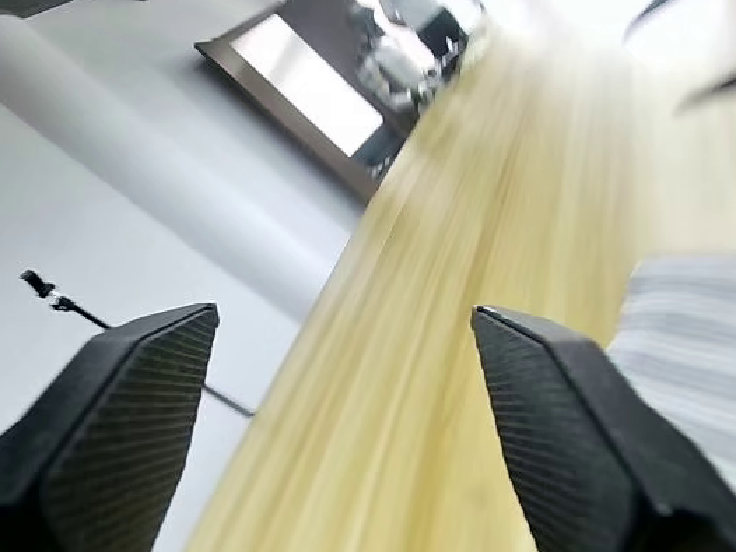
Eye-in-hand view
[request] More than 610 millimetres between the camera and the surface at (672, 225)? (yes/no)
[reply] no
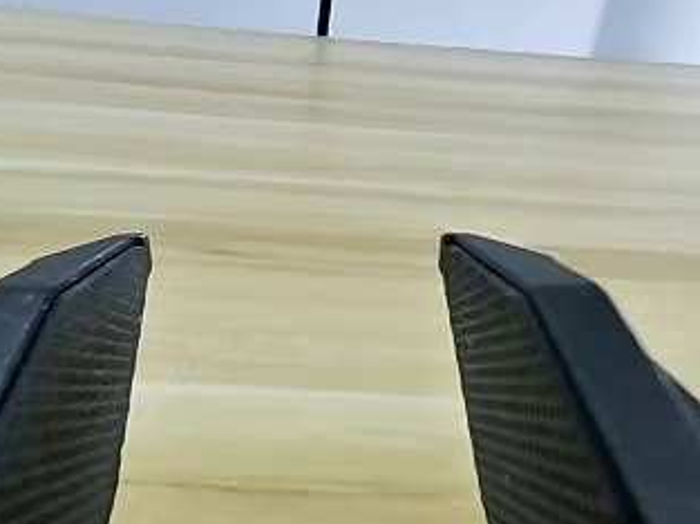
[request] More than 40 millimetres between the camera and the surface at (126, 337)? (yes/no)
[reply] yes
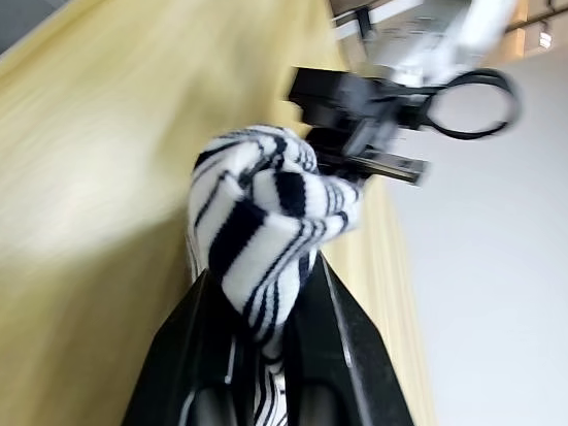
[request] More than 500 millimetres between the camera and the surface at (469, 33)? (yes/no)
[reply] no
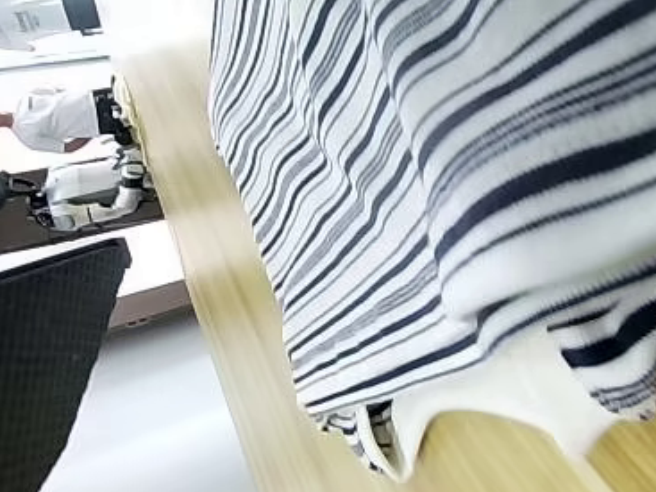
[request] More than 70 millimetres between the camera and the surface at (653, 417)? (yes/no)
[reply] yes
